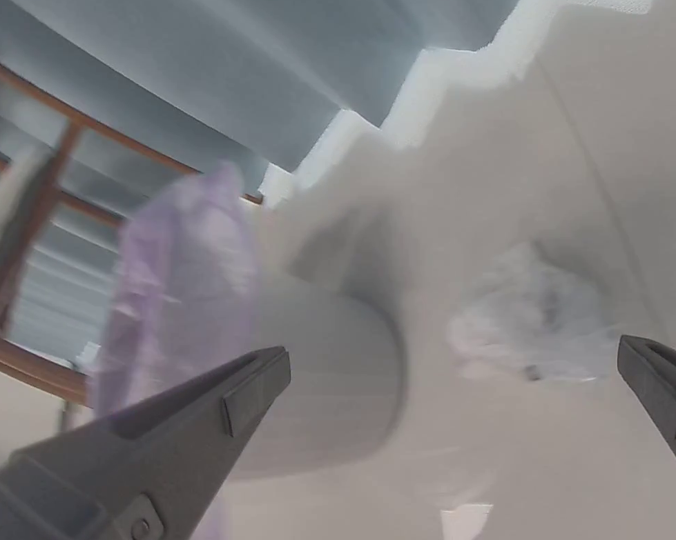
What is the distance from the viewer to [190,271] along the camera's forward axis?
0.719ft

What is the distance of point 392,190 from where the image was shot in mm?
454

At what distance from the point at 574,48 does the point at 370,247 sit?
344 millimetres

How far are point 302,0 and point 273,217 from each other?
41.3 cm

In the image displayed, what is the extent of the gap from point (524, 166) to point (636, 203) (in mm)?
122

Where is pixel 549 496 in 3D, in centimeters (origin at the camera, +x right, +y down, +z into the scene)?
(13.9, 17.9, 22.2)

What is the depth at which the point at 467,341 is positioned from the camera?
249 mm

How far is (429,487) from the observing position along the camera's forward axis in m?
0.306

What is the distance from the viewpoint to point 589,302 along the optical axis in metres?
0.219

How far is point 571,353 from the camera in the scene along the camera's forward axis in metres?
0.201

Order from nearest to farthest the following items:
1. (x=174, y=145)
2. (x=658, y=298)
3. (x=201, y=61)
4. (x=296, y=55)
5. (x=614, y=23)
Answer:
(x=658, y=298)
(x=614, y=23)
(x=296, y=55)
(x=201, y=61)
(x=174, y=145)

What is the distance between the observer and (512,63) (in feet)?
1.124

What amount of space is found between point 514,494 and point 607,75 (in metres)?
0.389

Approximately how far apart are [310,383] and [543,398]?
0.584 ft

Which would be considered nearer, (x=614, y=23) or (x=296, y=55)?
(x=614, y=23)

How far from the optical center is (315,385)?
0.289m

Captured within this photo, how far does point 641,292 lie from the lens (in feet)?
0.650

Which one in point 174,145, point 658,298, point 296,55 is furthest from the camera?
point 174,145

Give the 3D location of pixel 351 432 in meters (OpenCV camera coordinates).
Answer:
(0.006, 0.142, 0.317)

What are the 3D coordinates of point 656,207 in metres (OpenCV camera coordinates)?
(0.236, -0.036, 0.195)

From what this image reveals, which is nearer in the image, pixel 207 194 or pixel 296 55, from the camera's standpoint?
pixel 207 194

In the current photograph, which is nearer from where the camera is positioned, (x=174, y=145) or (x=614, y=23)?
(x=614, y=23)

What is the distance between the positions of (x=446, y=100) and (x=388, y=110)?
81 millimetres
